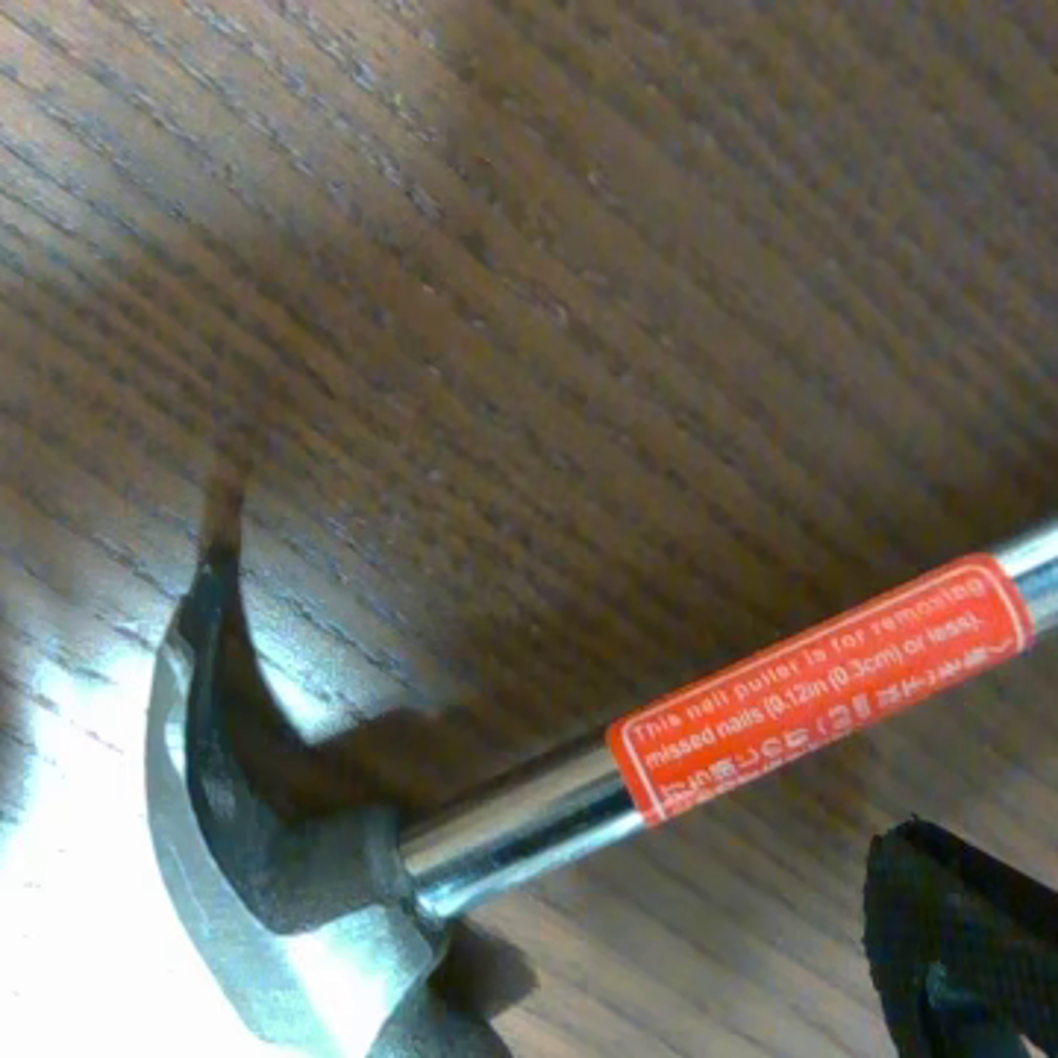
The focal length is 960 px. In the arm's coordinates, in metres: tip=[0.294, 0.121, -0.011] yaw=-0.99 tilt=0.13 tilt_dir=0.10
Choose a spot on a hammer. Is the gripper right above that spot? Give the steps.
Hammer: at (318, 900)
Spot straight below the gripper: (397, 869)
Gap right in the picture: about -0.008 m
Gap up in the picture: about 0.004 m
Picture right, in the arm's axes = (cos(yaw), sin(yaw)) = (cos(-0.99), sin(-0.99)) = (0.549, -0.836)
Picture up, in the arm's axes = (-sin(yaw), cos(yaw)) = (0.836, 0.549)
Move = gap right * picture right + gap up * picture up = -0.008 * (0.549, -0.836) + 0.004 * (0.836, 0.549) = (-0.001, 0.009) m
New position = tip + move = (0.294, 0.121) + (-0.001, 0.009) = (0.293, 0.130) m
Distance to move = sqrt((-0.001)^2 + 0.009^2) = 0.009 m
Lined up (within 0.02 m)? 0.009 < 0.02, so yes
